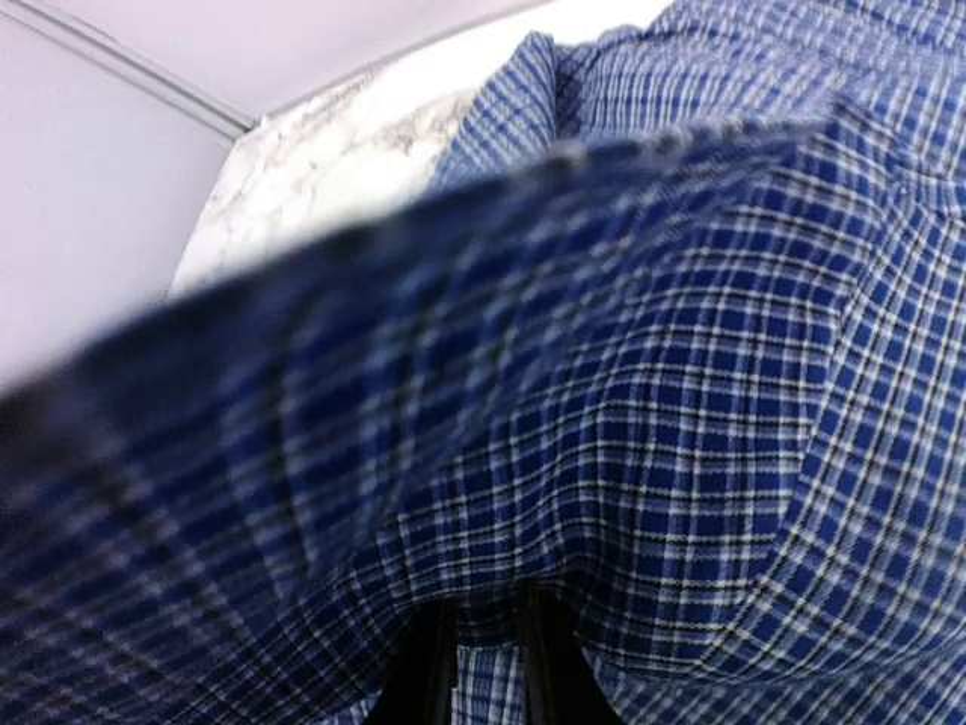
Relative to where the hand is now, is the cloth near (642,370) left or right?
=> right
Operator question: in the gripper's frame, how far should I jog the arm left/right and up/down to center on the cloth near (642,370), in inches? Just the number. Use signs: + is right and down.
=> [1.3, -1.6]
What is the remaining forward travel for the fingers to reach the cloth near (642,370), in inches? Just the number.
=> 1.1
